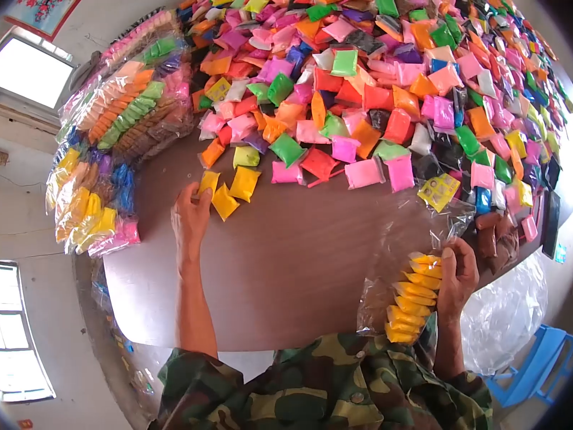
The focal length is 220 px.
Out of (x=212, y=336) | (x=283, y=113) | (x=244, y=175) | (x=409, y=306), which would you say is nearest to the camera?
(x=409, y=306)

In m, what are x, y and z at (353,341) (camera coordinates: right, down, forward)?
(0.117, 0.215, 0.319)

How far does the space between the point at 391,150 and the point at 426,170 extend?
75 mm

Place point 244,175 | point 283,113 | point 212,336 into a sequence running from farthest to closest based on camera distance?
1. point 244,175
2. point 283,113
3. point 212,336

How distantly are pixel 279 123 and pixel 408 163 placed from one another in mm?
243

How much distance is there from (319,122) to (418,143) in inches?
7.44

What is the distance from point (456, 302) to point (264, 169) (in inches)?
16.93

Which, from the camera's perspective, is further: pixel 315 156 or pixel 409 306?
pixel 315 156

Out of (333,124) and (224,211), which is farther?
(224,211)

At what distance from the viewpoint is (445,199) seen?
31.5 cm

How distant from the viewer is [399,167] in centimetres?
33.6

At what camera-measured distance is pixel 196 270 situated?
36.5 centimetres

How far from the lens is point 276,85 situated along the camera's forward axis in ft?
1.230

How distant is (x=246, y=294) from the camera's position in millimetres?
442

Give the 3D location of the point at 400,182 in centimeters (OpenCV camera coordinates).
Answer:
(20.0, -5.6, 34.6)

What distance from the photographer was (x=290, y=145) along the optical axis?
388 mm

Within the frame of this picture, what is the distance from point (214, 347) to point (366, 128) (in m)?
0.482

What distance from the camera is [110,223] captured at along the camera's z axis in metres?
0.441

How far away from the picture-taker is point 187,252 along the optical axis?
14.37 inches

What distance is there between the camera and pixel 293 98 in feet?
1.265

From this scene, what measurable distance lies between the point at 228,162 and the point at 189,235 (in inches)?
7.23

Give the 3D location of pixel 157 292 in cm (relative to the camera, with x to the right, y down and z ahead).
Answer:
(-35.7, 21.7, 50.7)

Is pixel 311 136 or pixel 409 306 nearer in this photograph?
pixel 409 306
